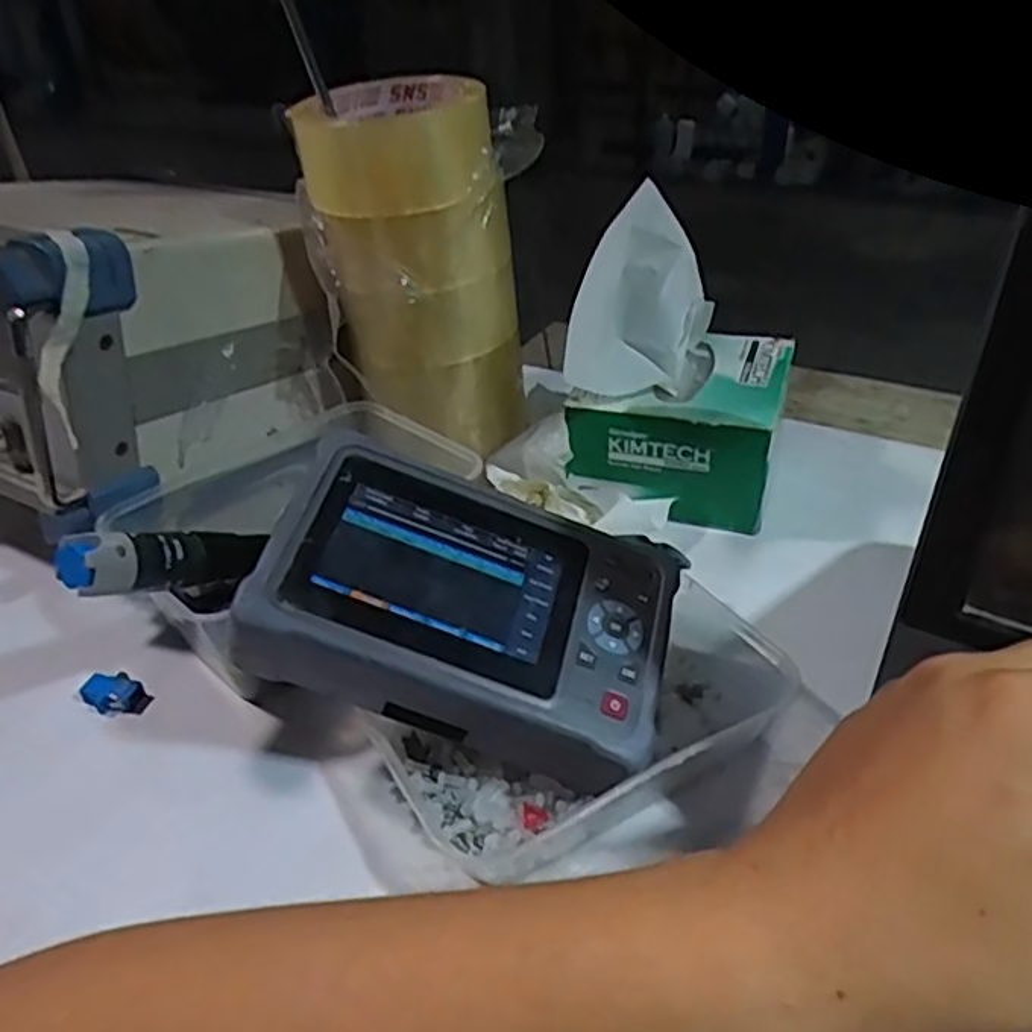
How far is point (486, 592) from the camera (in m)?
0.347
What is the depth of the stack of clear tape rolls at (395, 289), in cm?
52.1
